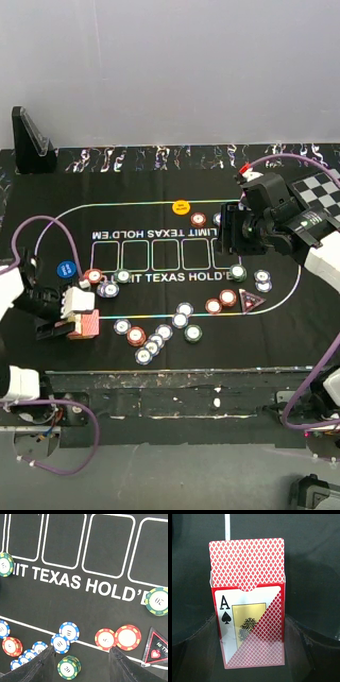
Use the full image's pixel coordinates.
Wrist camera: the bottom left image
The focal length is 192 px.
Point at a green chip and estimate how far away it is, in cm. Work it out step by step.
Position in the image: (4, 564)
Edge pixels: (4, 552), (4, 577)
Apparent span = 577 − 552 = 25 px
Real span ≈ 4.5 cm
Depth = focal length × real span ÷ apparent span = 192 × 4.5 ÷ 25 = 34.6 cm
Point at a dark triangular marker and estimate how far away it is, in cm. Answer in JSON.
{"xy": [162, 651], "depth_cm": 30.2}
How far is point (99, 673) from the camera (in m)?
0.35
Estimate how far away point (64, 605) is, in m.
0.35
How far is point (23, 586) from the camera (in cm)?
37.1
